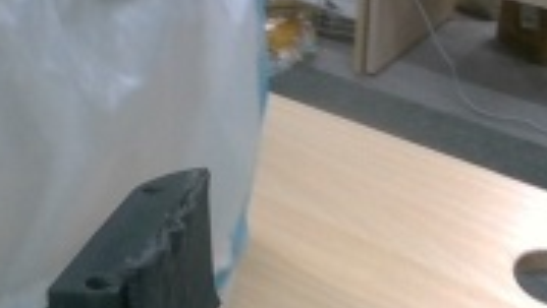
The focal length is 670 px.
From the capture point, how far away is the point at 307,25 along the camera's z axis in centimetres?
201.7

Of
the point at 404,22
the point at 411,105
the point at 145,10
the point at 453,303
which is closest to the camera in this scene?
the point at 145,10

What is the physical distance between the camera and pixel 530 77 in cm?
184.1

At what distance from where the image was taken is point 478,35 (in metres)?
2.053

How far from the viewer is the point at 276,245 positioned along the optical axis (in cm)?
42.4

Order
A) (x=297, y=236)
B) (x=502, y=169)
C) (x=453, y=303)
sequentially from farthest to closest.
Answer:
(x=502, y=169) → (x=297, y=236) → (x=453, y=303)

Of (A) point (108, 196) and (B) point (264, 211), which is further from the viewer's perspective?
(B) point (264, 211)

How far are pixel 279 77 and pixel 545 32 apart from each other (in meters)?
0.777

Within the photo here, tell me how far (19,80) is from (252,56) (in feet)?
0.275

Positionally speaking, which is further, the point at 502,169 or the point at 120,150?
the point at 502,169

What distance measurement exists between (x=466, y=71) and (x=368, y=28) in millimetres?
326

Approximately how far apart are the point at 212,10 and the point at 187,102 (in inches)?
1.35

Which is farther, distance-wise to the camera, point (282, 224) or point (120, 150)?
point (282, 224)

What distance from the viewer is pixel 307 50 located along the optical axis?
1.971m

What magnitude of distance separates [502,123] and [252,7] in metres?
1.525

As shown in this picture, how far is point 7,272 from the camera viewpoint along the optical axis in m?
0.252

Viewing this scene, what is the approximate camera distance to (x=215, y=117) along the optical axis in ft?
0.827

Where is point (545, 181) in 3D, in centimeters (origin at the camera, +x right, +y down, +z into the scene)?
(62.1, 6.3, 146.1)

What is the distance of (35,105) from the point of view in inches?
8.49

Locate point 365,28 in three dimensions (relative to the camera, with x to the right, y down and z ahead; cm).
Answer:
(25.1, -33.7, 178.0)

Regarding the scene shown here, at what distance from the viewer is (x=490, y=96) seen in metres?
1.763

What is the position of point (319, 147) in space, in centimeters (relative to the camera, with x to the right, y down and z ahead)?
(3.6, -0.5, 50.9)

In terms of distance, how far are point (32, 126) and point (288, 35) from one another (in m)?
1.782
